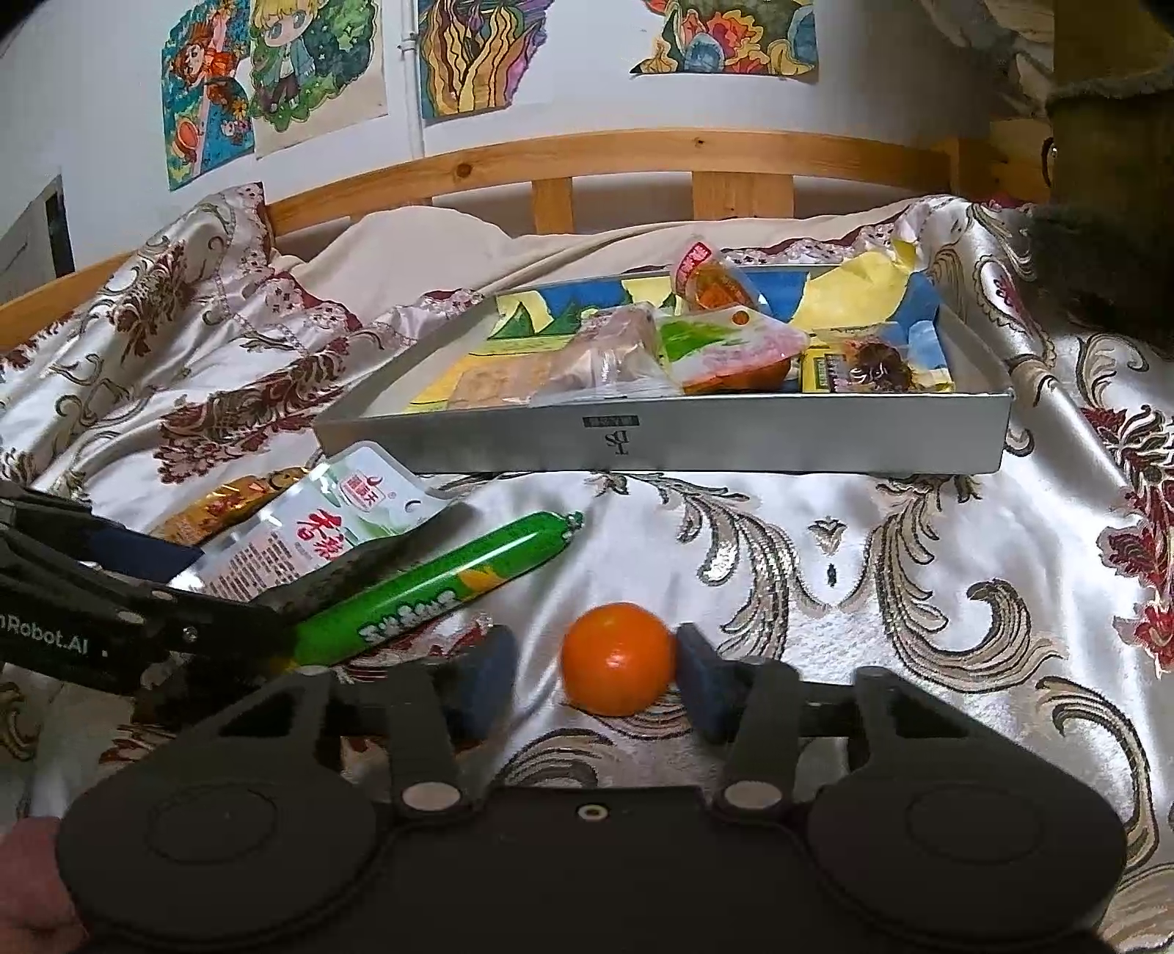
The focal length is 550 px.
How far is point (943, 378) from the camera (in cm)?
23.7
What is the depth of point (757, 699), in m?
0.08
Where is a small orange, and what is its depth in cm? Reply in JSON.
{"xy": [617, 657], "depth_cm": 12.8}
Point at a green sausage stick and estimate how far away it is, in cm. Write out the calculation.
Pixel: (441, 588)
Endpoints: (426, 562), (449, 611)
Apparent size = sqrt((449 - 426)^2 + (611 - 562)^2) = 54 px
Actual size ≈ 1.9 cm
Depth = focal length * actual size / apparent size = 550 * 1.9 / 54 = 19.4 cm
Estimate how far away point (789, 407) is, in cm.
19.8
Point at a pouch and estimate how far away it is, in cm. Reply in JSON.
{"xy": [323, 529], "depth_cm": 21.4}
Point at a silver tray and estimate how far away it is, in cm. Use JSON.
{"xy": [661, 441], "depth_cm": 22.4}
